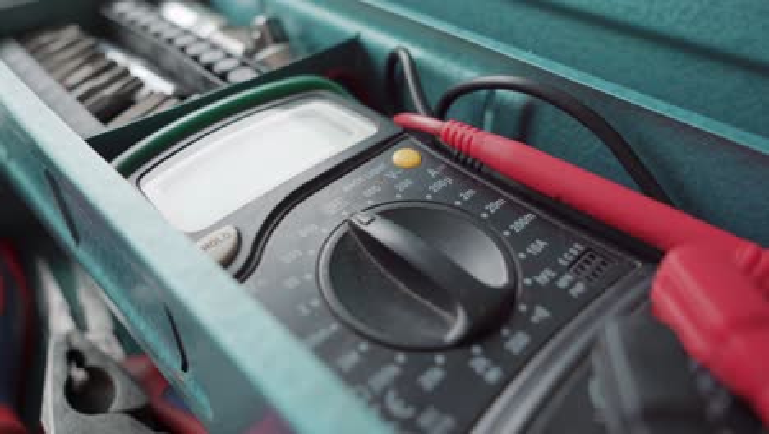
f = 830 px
I'd like the real length of the multimeter lcd display at <250, 160>, please. Tell me briefly.
Around 61 millimetres long.

What gripper opening do I need for the rotary dial knob at <418, 275>? Tell me briefly.
Approximately 47 millimetres.

For this image, determine the depth of the red plastic probe handle at <575, 189>. Tell me briefly.
205 millimetres.

Which would the camera see as farther away: the rotary dial knob at <418, 275> or the multimeter lcd display at <250, 160>? Tell me briefly.
The multimeter lcd display is the more distant one.

